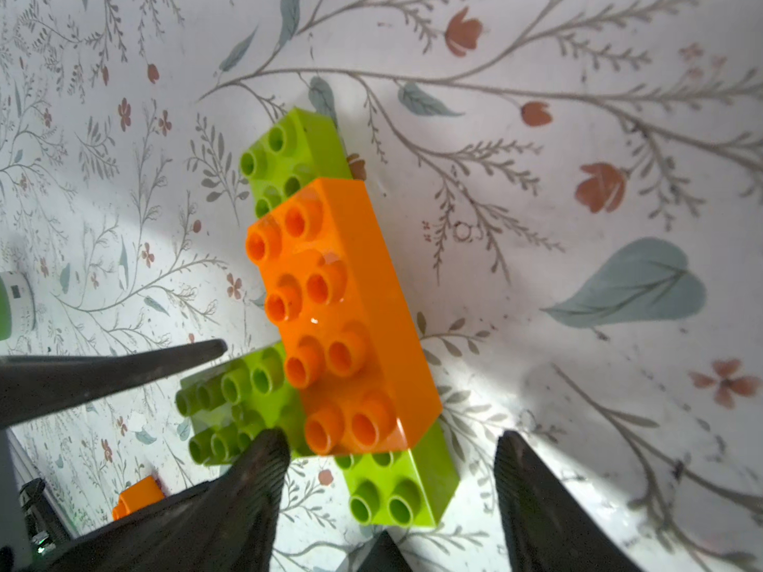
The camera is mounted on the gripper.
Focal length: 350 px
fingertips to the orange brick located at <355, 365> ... 2.8 cm
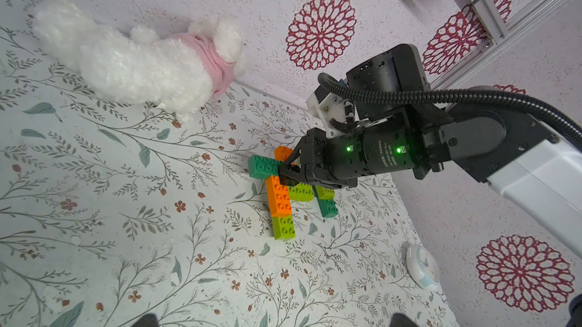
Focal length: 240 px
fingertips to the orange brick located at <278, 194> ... 32.2 cm
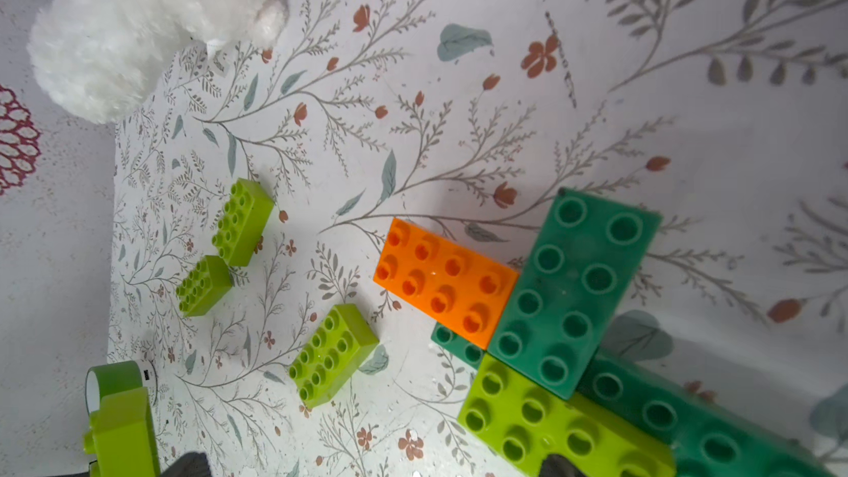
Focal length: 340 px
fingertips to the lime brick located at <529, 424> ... 6.1 cm
